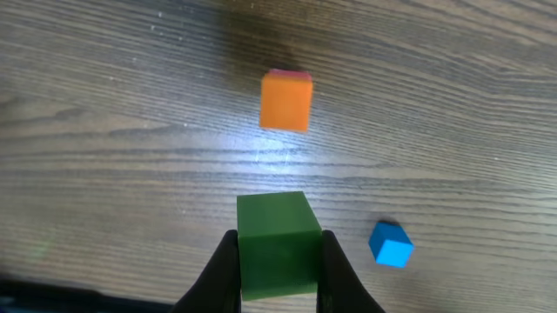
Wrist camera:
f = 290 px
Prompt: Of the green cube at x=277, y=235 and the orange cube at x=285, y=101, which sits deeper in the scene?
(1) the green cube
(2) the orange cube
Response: 2

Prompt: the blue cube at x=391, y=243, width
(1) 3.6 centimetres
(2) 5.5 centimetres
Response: 1

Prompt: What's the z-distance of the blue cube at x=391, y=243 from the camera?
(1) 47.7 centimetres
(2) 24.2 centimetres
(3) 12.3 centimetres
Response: 2

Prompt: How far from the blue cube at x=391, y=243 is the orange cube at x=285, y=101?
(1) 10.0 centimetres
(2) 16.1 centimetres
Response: 2

